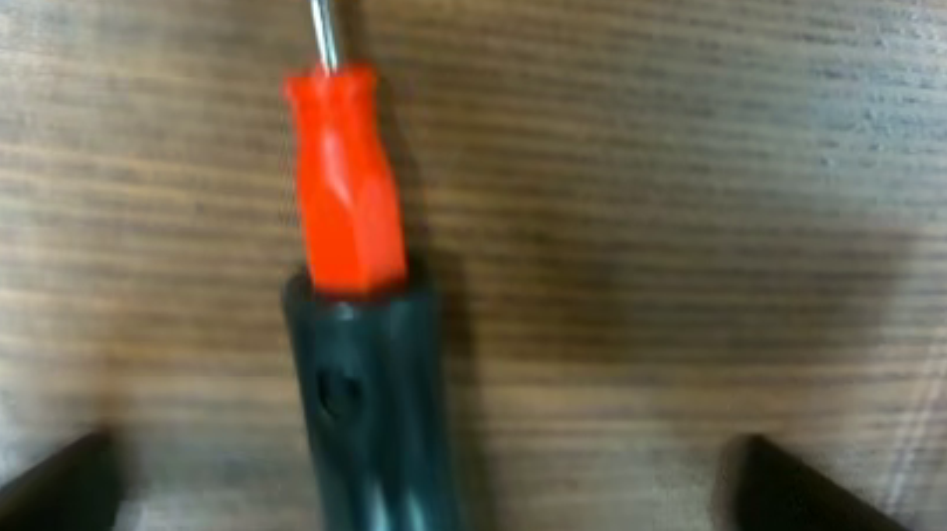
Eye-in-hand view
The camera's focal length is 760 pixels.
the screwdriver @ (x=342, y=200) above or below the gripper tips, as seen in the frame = above
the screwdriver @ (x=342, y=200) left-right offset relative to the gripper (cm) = left 0.9
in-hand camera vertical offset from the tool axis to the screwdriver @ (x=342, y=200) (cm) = up 3.6
